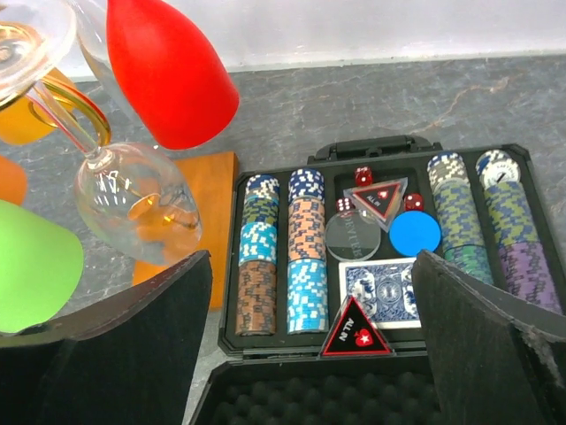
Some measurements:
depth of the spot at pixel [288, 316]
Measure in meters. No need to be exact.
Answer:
About 0.36 meters.
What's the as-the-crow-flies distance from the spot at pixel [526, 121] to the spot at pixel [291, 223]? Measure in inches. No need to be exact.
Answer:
About 13 inches.
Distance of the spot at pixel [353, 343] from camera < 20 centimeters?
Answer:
Nope.
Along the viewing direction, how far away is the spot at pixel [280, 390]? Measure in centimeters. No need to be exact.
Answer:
About 33 centimeters.
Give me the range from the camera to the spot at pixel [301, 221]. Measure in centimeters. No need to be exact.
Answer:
About 40 centimeters.
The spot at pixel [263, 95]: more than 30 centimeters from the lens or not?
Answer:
Yep.
